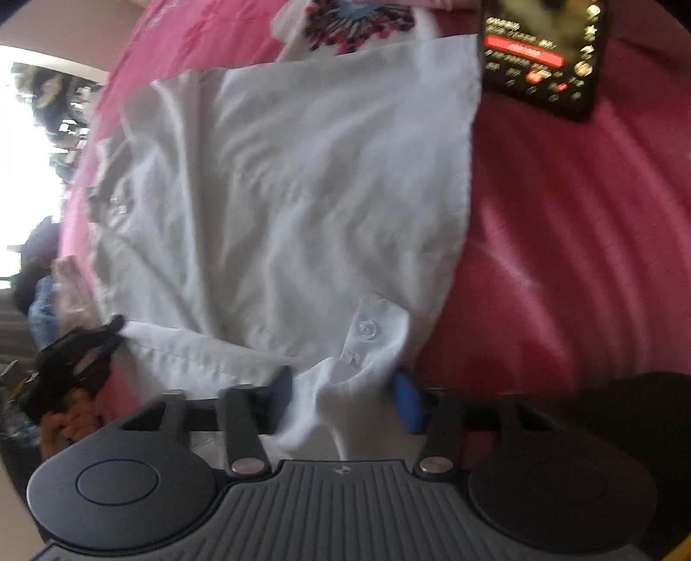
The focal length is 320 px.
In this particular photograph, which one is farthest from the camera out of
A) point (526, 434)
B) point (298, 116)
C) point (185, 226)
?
point (185, 226)

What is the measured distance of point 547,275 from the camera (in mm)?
143

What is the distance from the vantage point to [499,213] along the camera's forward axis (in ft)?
0.504

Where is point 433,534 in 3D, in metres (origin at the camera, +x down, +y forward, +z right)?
(0.037, 0.040, 0.014)

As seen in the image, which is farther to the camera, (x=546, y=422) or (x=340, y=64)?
(x=340, y=64)

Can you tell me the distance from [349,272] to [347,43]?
7.35 inches

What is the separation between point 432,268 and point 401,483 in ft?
0.430

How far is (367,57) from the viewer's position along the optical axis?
181 mm

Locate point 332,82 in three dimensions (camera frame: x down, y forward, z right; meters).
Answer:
(-0.155, 0.198, -0.010)

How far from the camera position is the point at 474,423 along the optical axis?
0.270ft

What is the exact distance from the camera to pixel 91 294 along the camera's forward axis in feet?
1.529

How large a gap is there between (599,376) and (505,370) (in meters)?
0.055

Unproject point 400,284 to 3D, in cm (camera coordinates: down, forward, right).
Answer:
(-0.8, 17.6, 2.9)

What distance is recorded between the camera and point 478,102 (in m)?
0.141

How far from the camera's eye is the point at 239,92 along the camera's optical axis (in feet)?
0.789

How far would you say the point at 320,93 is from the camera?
204mm

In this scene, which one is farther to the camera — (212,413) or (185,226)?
(185,226)

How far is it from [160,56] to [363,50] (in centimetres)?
46.6

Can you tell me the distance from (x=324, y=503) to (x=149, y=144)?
41.7 cm

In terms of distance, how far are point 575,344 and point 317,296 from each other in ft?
0.502

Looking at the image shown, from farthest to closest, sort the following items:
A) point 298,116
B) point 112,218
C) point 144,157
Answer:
1. point 112,218
2. point 144,157
3. point 298,116

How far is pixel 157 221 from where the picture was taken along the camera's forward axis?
293mm

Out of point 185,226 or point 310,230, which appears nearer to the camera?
point 310,230
